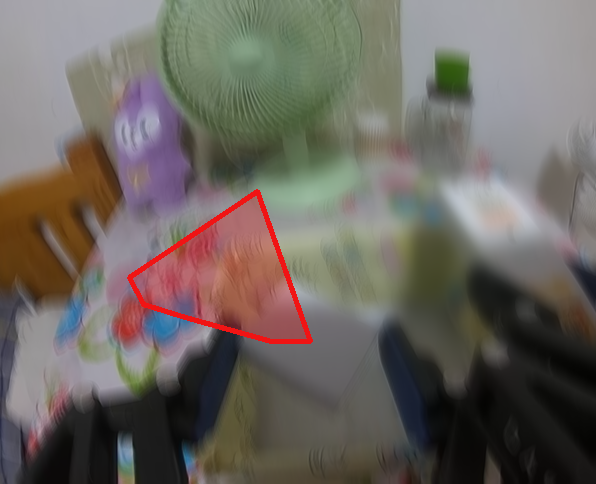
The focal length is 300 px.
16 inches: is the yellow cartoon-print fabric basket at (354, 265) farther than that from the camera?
no
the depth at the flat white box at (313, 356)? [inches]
The distance from the camera to the flat white box at (313, 356) is 4.1 inches.
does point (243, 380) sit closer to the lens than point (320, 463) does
no
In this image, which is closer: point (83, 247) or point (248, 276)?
Between point (83, 247) and point (248, 276), the one that comes first in depth is point (248, 276).
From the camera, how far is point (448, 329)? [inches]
The range from the camera to point (448, 329) is 9.0 inches.
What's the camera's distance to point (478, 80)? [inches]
The range from the camera to point (478, 80) is 17.9 inches.
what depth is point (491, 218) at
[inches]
Point (491, 218) sits 5.1 inches from the camera.
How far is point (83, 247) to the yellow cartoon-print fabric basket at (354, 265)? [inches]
Measured in 3D, the distance from point (83, 247) to the yellow cartoon-print fabric basket at (354, 265) is 25.7 inches.
